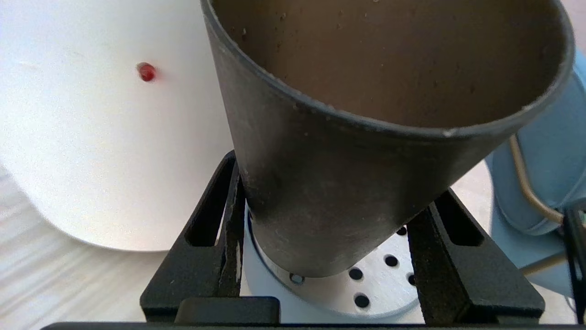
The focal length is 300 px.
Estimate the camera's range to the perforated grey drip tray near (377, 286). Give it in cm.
~16.1 cm.
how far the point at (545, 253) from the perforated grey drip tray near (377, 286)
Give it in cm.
~69.0 cm.
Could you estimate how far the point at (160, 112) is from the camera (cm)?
~12.4 cm.
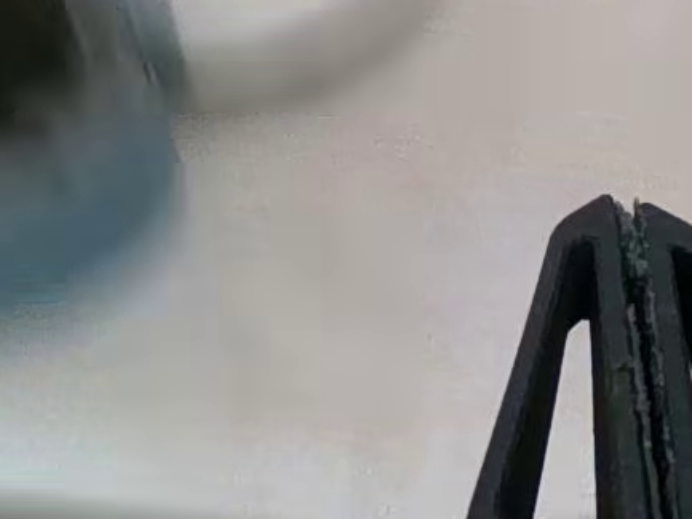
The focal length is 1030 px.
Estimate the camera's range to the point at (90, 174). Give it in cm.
~32.3 cm.
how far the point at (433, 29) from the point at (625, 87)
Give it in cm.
~8.6 cm.
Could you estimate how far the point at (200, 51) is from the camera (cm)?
~38.8 cm.
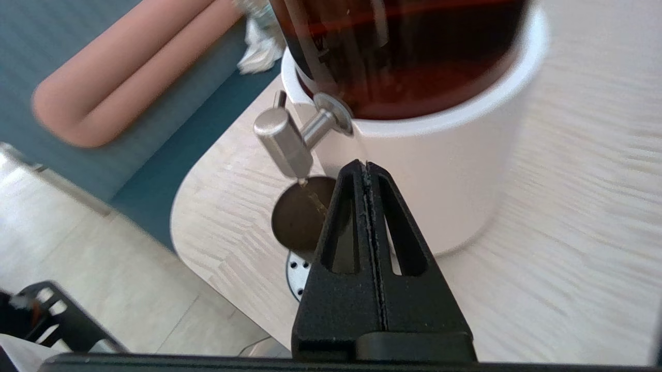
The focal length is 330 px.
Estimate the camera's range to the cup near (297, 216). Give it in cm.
~29.7 cm.
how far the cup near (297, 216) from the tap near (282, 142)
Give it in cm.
~10.4 cm.
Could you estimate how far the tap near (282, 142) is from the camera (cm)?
~20.8 cm.
